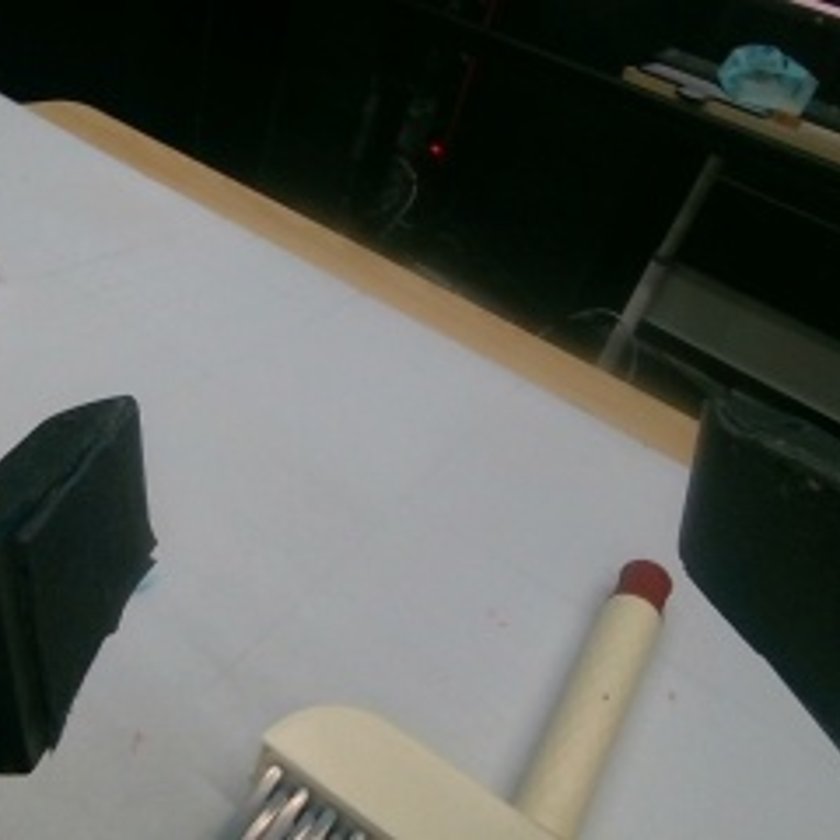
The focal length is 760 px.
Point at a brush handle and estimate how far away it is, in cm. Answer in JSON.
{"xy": [561, 782], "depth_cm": 24.9}
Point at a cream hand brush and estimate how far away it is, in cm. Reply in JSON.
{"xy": [355, 782], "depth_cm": 22.0}
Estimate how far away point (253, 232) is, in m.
0.565
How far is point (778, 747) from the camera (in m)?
0.291
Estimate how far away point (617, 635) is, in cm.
29.1
